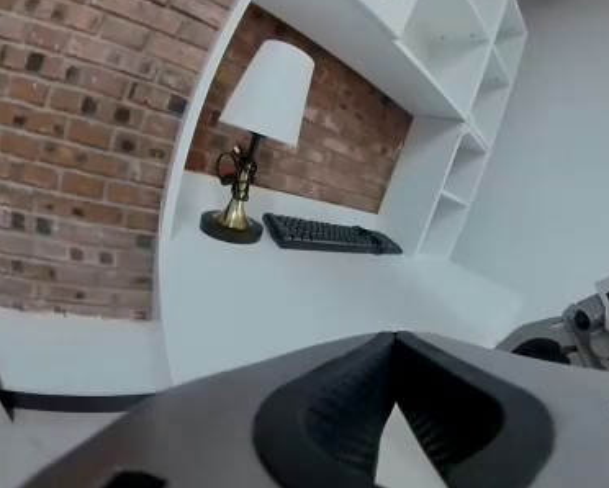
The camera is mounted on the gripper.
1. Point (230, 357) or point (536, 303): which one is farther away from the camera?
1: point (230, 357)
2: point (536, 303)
2
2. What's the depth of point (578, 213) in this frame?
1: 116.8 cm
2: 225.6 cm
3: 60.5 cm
3
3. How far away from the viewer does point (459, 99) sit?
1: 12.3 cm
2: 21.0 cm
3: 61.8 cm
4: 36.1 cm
3
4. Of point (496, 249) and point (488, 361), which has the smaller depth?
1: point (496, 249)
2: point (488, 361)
2
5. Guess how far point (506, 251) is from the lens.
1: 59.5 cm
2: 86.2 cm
2
